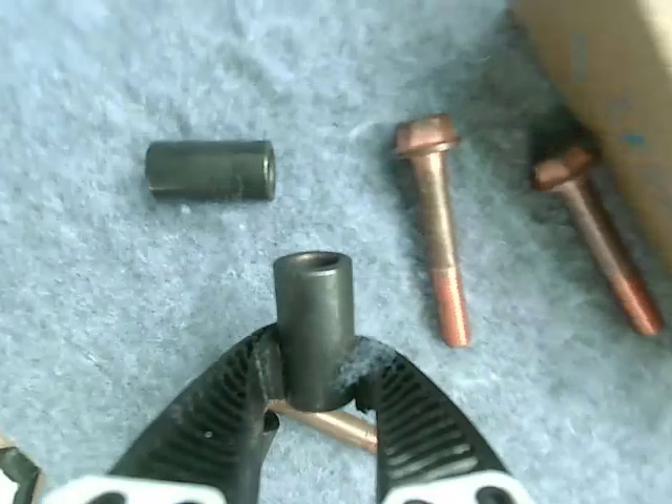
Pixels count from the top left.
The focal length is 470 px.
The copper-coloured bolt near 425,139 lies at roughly 13.2 centimeters from the camera.
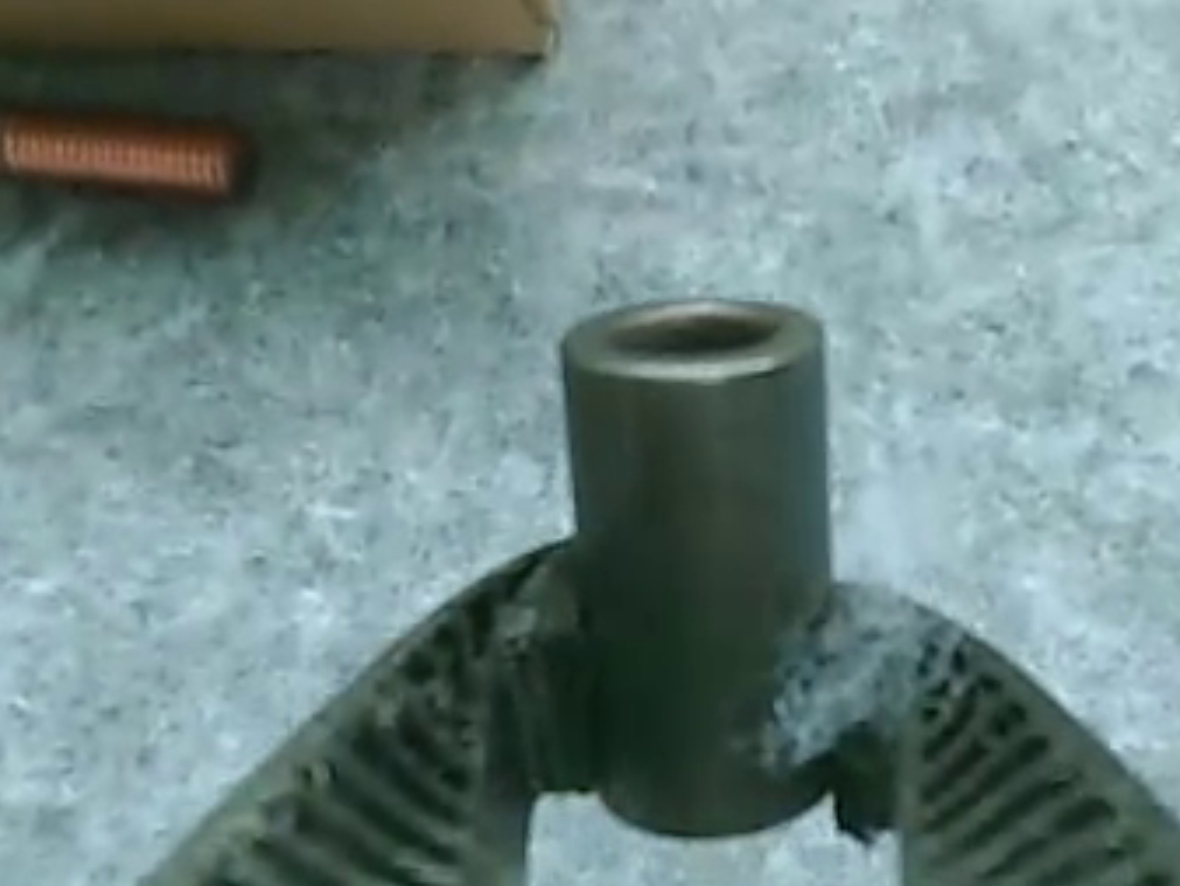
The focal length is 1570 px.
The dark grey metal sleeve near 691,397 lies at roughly 10.6 centimeters from the camera.
